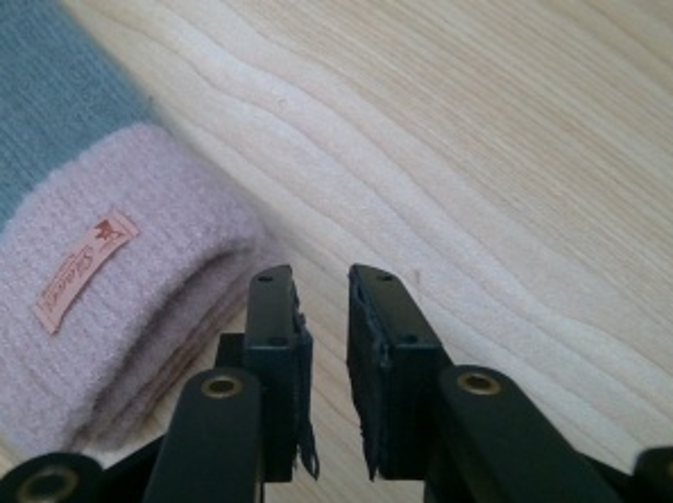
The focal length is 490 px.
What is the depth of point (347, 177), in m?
0.163
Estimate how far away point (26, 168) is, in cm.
15.7
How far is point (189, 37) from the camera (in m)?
0.178
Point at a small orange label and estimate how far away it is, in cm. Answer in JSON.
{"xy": [112, 232], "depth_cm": 12.0}
